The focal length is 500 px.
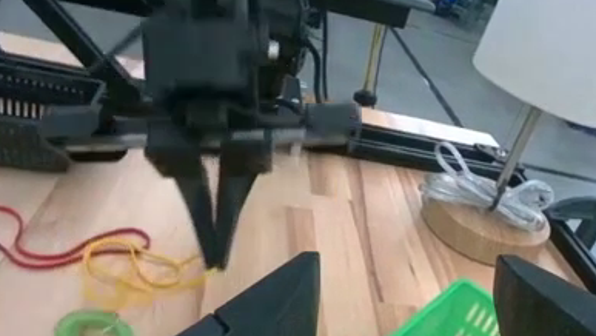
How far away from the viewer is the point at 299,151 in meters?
0.61

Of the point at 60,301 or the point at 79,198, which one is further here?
the point at 79,198

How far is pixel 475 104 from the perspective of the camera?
3690 mm

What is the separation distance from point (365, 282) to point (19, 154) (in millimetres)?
316

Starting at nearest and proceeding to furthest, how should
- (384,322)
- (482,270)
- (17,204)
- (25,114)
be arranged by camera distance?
(384,322), (17,204), (482,270), (25,114)

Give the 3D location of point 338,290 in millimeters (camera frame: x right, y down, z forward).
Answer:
(34, 102, 415)

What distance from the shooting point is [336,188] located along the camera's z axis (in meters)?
0.56

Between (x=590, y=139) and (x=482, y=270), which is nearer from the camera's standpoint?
(x=482, y=270)

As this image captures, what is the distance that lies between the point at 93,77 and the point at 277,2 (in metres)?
0.21

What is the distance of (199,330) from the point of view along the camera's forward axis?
0.07 meters

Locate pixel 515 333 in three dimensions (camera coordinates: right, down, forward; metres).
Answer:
(0.041, 0.032, 0.089)

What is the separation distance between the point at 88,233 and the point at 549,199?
17.10 inches

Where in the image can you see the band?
(134, 268)

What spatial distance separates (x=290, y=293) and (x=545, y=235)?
489 millimetres

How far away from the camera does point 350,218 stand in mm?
514

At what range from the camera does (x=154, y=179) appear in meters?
0.51

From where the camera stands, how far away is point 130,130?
0.32m

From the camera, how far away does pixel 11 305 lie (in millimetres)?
346
